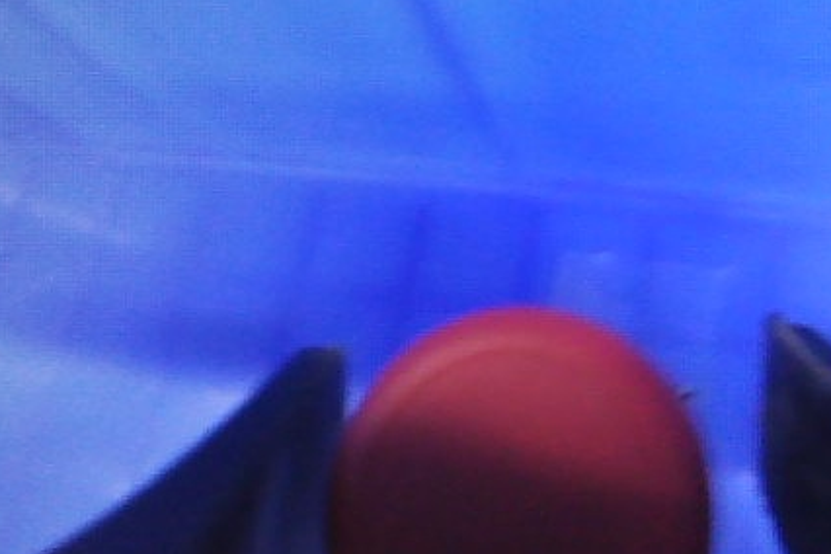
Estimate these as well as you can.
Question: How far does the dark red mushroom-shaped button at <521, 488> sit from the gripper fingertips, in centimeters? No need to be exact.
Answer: about 2 centimeters

